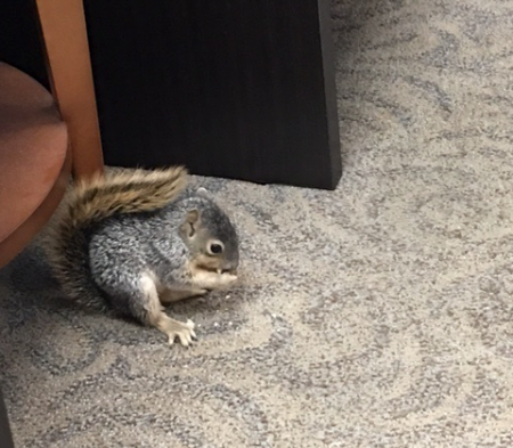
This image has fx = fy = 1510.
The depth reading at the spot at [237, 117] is 1109 mm.
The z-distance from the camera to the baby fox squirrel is 1000 mm.
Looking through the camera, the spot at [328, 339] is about 993 mm away.
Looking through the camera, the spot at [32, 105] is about 1029 mm away.
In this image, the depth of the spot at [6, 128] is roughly 1005 mm.
